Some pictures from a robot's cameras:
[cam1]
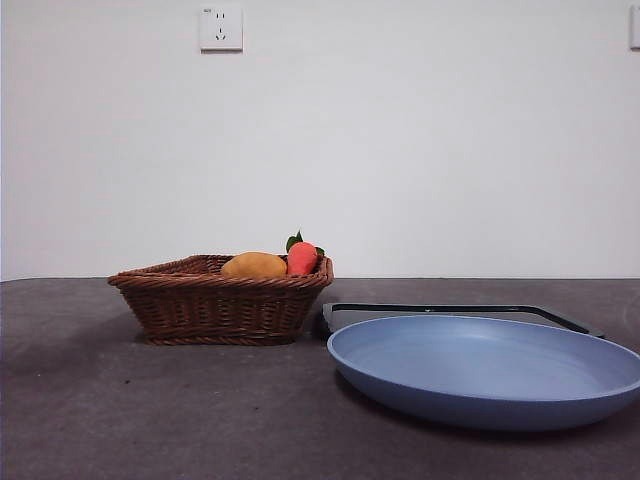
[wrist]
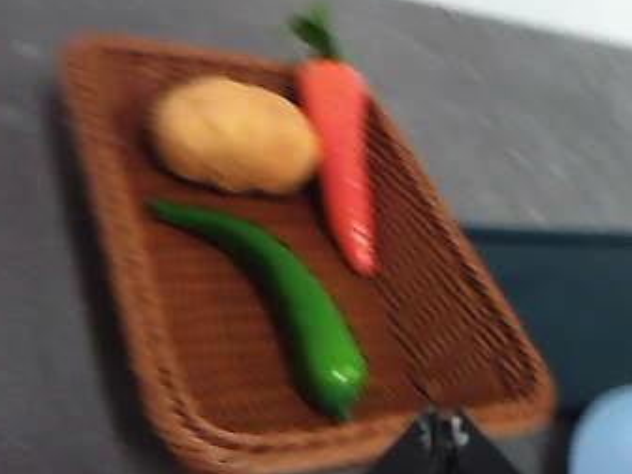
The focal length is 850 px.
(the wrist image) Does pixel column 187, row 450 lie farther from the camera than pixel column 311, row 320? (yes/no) No
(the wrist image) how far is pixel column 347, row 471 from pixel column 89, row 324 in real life Around 5.5 inches
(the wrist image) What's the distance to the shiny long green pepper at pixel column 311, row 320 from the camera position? Around 16.3 inches
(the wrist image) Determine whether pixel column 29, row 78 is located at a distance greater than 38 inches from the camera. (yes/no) No
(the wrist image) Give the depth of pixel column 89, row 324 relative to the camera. Around 16.7 inches
